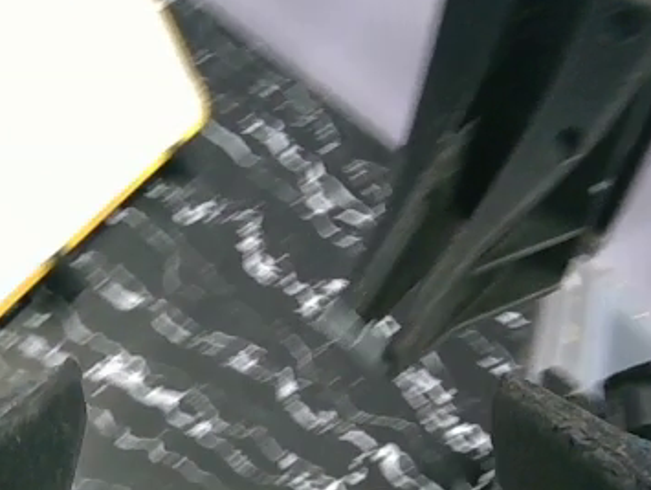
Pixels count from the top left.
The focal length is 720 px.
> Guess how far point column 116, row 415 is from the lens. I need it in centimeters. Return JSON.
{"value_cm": 45.9}
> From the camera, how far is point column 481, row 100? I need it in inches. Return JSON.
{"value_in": 8.6}
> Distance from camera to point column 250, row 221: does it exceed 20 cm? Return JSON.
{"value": true}
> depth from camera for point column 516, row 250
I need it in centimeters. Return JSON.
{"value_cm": 21.9}
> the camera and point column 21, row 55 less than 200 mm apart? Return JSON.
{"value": false}
